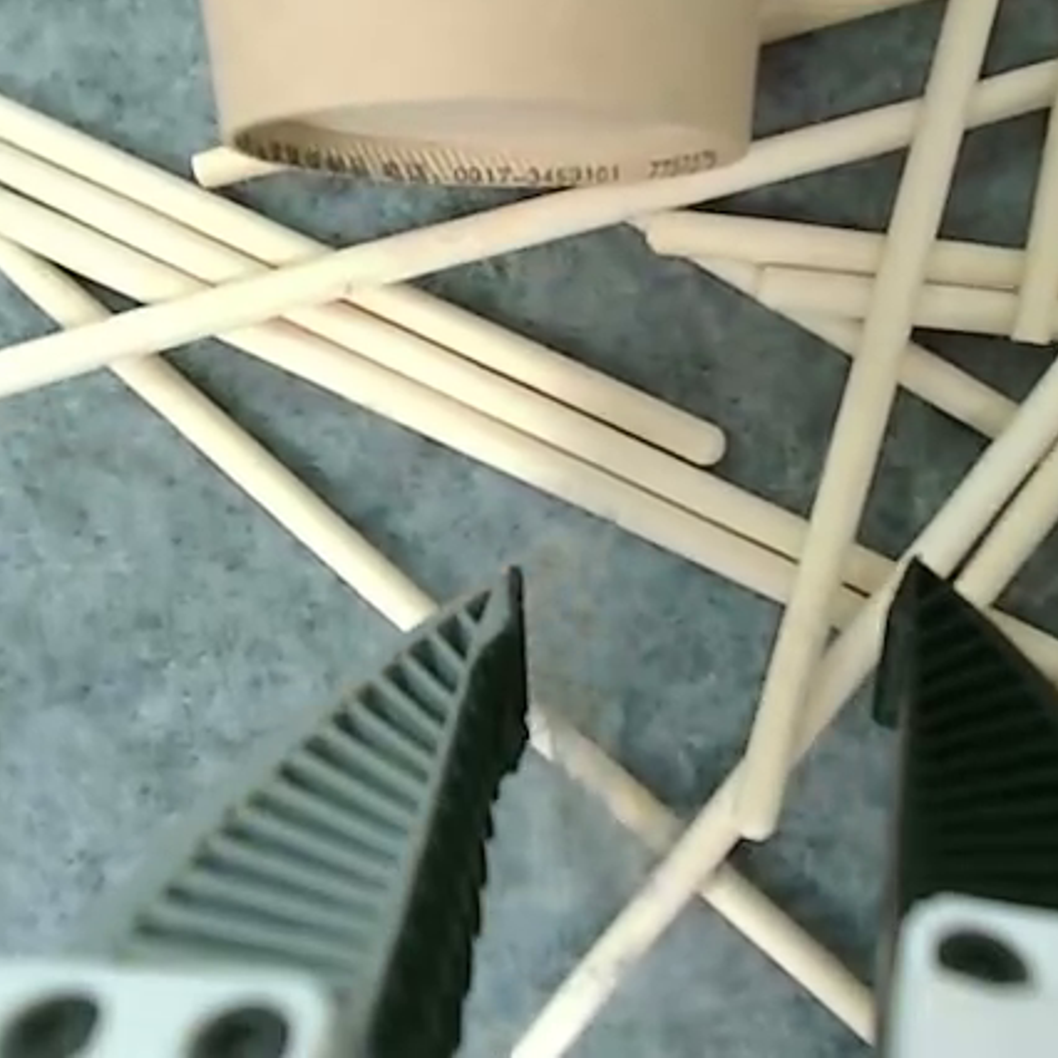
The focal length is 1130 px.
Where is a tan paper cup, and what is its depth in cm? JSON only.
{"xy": [460, 26], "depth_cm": 8.4}
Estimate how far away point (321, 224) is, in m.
0.14
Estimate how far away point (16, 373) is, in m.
0.13
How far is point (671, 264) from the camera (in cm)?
13.8
